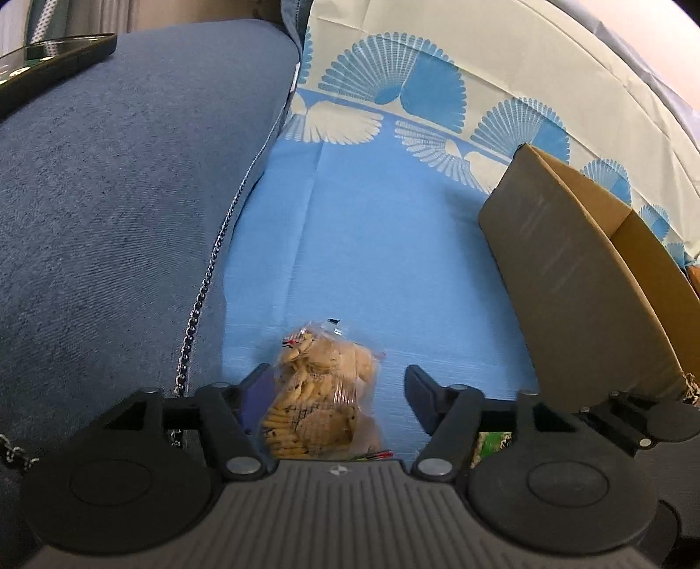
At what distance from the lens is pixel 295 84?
460 millimetres

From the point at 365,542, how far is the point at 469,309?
0.277 meters

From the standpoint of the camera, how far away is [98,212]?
0.269 feet

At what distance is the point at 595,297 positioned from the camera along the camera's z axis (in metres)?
0.206

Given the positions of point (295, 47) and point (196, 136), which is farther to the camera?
point (295, 47)

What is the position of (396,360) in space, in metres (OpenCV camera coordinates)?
(0.040, 0.049, 0.229)

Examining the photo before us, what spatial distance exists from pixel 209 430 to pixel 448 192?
463 millimetres

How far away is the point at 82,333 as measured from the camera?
0.075 m

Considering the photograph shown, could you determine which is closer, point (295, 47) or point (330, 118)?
point (295, 47)

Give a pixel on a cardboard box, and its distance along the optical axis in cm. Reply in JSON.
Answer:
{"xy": [582, 280], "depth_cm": 22.3}

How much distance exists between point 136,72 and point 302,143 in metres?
0.358

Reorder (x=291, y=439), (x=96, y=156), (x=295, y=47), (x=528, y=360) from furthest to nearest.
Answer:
(x=295, y=47), (x=528, y=360), (x=291, y=439), (x=96, y=156)

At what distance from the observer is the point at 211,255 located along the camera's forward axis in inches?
8.32

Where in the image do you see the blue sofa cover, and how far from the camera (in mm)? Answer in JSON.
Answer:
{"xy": [372, 245], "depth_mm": 314}

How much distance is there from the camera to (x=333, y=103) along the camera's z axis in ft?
1.707

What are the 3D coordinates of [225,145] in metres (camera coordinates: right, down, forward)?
(-0.080, -0.101, 0.197)

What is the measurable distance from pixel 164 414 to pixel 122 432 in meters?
0.019

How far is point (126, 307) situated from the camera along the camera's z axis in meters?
0.102

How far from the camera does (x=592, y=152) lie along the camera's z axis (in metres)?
0.559

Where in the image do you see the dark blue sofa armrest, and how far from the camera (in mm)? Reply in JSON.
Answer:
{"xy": [110, 210], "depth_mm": 88}

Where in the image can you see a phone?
[48, 66]
